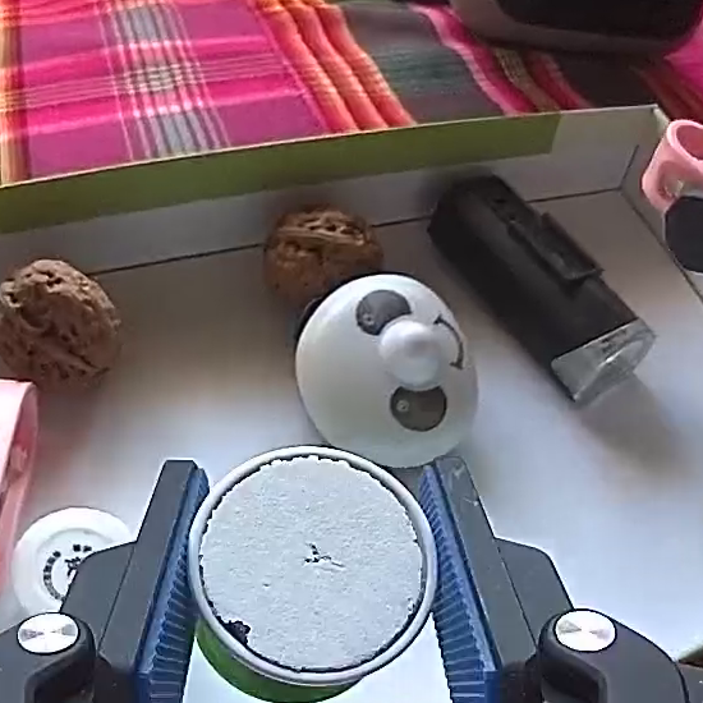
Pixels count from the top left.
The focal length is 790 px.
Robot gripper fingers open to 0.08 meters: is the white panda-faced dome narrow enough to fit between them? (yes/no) yes
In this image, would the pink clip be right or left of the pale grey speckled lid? right
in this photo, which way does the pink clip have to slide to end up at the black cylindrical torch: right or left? left
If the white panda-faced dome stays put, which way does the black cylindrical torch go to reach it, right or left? left
